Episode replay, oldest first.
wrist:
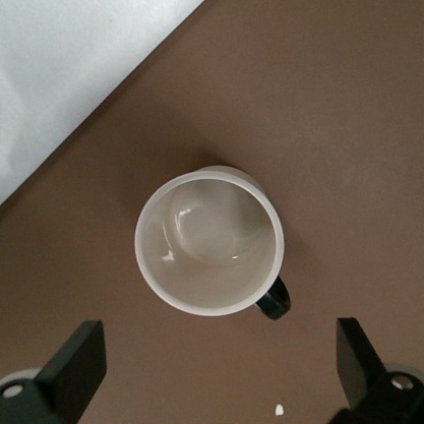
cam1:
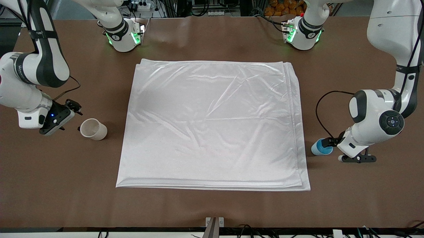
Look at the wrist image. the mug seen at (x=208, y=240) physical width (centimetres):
9.7
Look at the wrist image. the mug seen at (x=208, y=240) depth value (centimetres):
33.4
